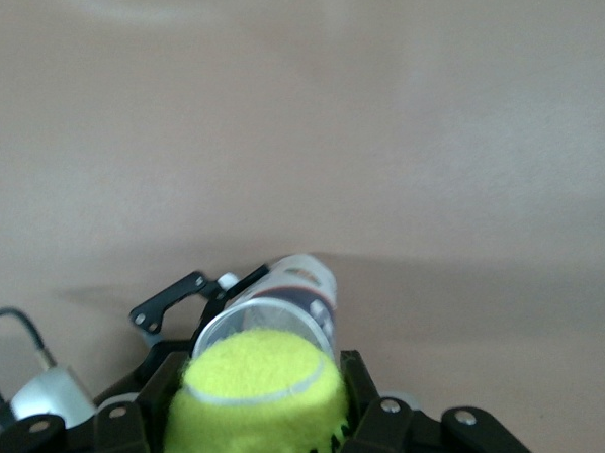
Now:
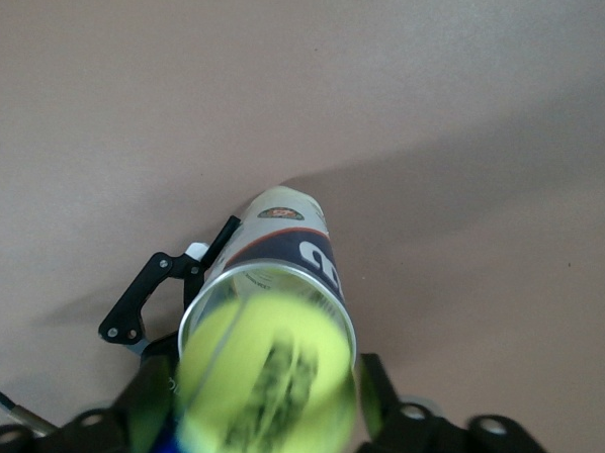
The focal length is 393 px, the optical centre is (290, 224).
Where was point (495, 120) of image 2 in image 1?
[506, 262]
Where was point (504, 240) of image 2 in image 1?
[487, 370]
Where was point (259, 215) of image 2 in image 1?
[285, 271]
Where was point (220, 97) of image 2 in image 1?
[285, 164]
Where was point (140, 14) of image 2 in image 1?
[248, 83]
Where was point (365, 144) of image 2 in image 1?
[391, 243]
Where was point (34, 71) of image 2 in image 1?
[150, 96]
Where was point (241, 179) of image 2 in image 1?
[277, 235]
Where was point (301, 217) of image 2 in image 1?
[319, 284]
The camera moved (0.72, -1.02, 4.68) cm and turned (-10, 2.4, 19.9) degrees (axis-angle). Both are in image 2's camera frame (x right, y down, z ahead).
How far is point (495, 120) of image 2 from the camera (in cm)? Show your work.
Same point in image 1: (506, 262)
Lens distortion: small
Without the rotation = (506, 262) rotated by (10, -2.4, -19.9) degrees = (477, 122)
Disparity in x = 477 - 495 = -18 px
Pixels from centre = 477 - 290 = 187 px
Depth = (focal length * move right - pixels from centre * move ahead) / disparity = (393 * 0.72 - 187 * 4.68) / (-18) = (282.96 - 875.16) / (-18) = -592.2 / (-18) = 32.9 cm
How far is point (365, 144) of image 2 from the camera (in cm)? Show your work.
Same point in image 1: (391, 243)
Lens distortion: small
Without the rotation = (391, 243) rotated by (10, -2.4, -19.9) degrees = (364, 143)
Disparity in x = 364 - 365 = -1 px, too small to triangulate
Depth by eye ~ 34.4 cm
